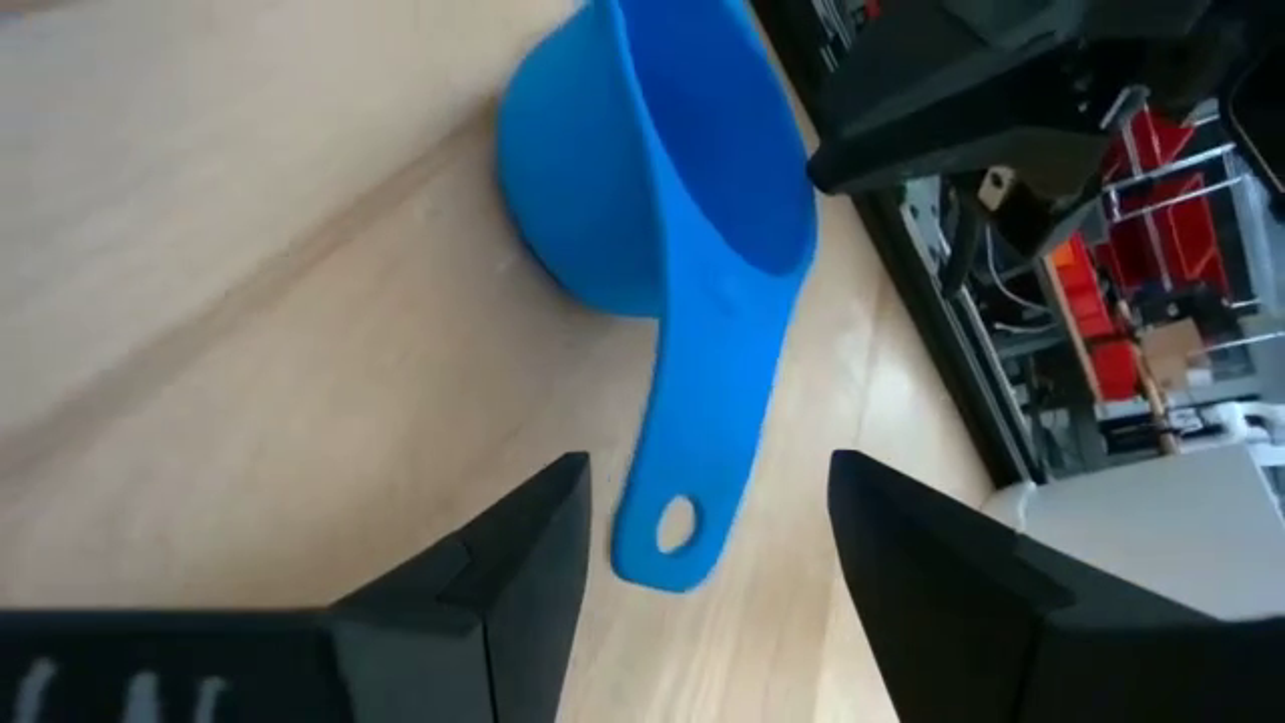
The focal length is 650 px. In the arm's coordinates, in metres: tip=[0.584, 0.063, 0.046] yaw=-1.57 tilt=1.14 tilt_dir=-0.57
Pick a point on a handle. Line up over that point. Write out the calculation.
Handle: at (719, 324)
Where the gripper would land: (707, 475)
Gap right in the picture ≈ -0.005 m
Gap up in the picture ≈ 0.025 m
Picture right, in the arm's axes = (cos(yaw), sin(yaw)) = (cos(-1.57), sin(-1.57)) = (0.001, -1.000)
Picture up, in the arm's axes = (-sin(yaw), cos(yaw)) = (1.000, 0.001)
Move = gap right * picture right + gap up * picture up = -0.005 * (0.001, -1.000) + 0.025 * (1.000, 0.001) = (0.025, 0.005) m
Target = tip + move = (0.584, 0.063) + (0.025, 0.005) = (0.609, 0.068) m
Distance to move = sqrt(0.025^2 + 0.005^2) = 0.025 m
Lined up already (within 0.02 m)? 0.025 >= 0.02, so no
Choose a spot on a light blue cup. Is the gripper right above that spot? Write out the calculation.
Light blue cup: at (657, 189)
Where the gripper would land: (707, 475)
Gap right in the picture ≈ -0.024 m
Gap up in the picture ≈ 0.041 m
Picture right, in the arm's axes = (cos(yaw), sin(yaw)) = (cos(-1.57), sin(-1.57)) = (0.001, -1.000)
Picture up, in the arm's axes = (-sin(yaw), cos(yaw)) = (1.000, 0.001)
Move = gap right * picture right + gap up * picture up = -0.024 * (0.001, -1.000) + 0.041 * (1.000, 0.001) = (0.041, 0.024) m
Target = tip + move = (0.584, 0.063) + (0.041, 0.024) = (0.625, 0.087) m
Distance to move = sqrt(0.041^2 + 0.024^2) = 0.048 m
Lined up (within 0.02 m)? 0.048 >= 0.02, so no
